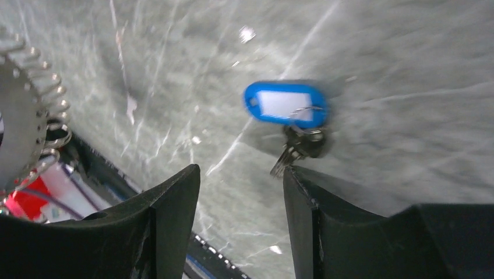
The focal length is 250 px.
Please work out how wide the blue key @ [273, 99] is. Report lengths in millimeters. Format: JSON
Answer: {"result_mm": 22}
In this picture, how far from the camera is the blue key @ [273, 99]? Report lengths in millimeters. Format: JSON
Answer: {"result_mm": 131}
